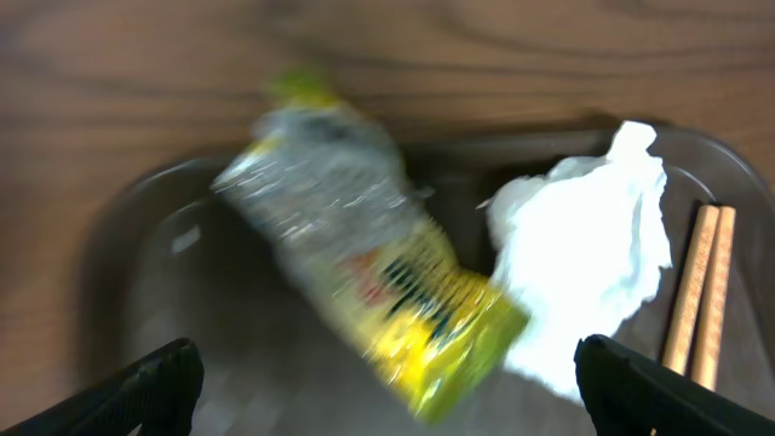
Suppose the picture is rotated 360 degrees. Which side of the gripper would the white tissue @ (574, 218) then be on, right or left? right
Which vertical edge of the frame is the closest one to the brown serving tray @ (182, 277), right or left? left
